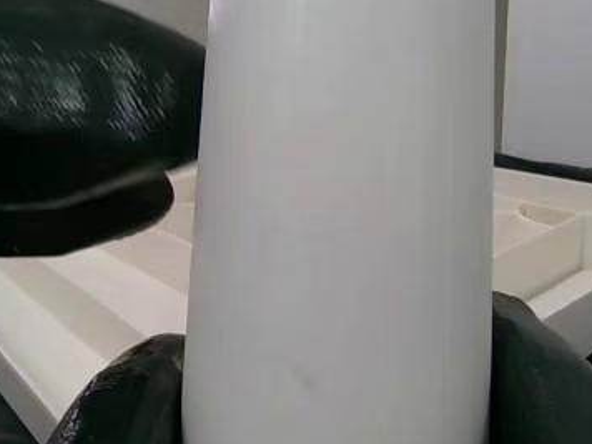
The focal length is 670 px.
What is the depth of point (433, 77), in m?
0.071
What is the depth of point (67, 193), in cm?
7.6
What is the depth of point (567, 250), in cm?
31.5
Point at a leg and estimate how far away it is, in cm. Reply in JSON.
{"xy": [341, 305], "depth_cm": 6.7}
